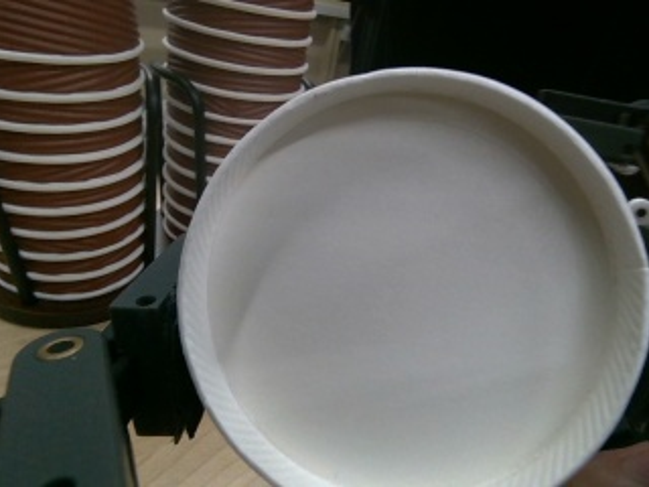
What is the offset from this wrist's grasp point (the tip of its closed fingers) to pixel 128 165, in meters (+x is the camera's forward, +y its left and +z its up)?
(0.126, 0.119, 0.049)

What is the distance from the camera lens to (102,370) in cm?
6.6

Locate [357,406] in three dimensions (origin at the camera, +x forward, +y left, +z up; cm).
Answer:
(7.5, -0.6, -2.8)

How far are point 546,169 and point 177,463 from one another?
0.199 meters

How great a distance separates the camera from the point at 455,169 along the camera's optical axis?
75 millimetres

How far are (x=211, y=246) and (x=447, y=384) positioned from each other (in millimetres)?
46

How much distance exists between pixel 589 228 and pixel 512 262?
1.4 cm

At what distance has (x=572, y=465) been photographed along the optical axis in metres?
0.064

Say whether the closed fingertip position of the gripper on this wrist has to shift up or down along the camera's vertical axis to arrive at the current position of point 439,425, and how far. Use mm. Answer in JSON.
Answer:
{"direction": "down", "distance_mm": 23}

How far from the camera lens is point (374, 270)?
0.076m

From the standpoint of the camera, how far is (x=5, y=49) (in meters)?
0.182

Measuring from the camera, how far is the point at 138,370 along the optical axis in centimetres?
7.6

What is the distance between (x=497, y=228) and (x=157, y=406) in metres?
0.067

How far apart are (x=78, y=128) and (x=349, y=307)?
0.186 m

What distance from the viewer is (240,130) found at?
0.267 metres

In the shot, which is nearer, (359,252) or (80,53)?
(359,252)

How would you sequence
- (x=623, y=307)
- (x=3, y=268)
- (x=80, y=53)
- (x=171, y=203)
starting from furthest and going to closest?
(x=171, y=203), (x=3, y=268), (x=80, y=53), (x=623, y=307)

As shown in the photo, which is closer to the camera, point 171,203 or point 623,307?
point 623,307

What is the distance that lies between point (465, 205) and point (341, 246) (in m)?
0.023

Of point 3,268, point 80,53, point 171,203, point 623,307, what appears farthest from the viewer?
point 171,203

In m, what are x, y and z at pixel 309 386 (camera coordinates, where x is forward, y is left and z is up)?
(0.076, 0.003, -0.025)

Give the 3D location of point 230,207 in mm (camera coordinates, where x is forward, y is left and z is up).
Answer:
(75, 16, 6)

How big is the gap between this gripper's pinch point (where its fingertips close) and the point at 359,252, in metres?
0.038

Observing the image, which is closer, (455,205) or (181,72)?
(455,205)

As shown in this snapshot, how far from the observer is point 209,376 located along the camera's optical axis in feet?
0.233

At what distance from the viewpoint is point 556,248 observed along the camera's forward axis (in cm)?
7.4

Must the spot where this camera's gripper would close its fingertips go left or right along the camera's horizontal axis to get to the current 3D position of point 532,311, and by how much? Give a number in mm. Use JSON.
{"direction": "right", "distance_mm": 20}
